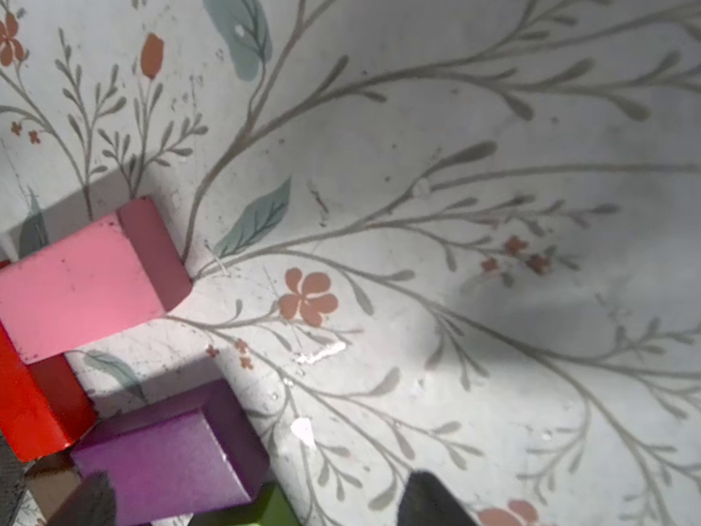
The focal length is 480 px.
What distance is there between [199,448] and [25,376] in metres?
0.06

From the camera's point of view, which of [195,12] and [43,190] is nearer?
[195,12]

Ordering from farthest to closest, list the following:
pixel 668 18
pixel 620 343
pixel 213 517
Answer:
pixel 213 517 → pixel 620 343 → pixel 668 18

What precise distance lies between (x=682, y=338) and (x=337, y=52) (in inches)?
3.52

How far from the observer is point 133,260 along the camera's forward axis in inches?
4.48

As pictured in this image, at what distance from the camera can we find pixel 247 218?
121 mm

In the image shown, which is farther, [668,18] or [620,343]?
[620,343]

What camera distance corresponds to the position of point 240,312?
13.1 cm

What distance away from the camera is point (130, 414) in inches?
5.98

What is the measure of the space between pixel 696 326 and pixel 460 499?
67 mm

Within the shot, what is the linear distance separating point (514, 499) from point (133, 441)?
106mm

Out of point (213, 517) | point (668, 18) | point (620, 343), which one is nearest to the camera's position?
point (668, 18)

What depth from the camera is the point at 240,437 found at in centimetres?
13.9

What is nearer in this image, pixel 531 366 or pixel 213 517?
pixel 531 366

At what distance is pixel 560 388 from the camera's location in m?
0.12

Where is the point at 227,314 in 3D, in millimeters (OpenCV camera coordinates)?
(-36, 13, 133)

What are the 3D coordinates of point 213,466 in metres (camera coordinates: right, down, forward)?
(-0.040, 0.054, 0.135)

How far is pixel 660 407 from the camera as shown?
0.12 meters

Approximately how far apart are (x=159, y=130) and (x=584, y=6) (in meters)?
0.10

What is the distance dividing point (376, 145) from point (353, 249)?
2.4 cm

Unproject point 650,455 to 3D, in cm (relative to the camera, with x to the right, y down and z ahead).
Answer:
(6.4, 3.9, 12.2)

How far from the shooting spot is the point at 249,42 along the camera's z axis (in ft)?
0.35

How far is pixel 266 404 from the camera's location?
14.1cm
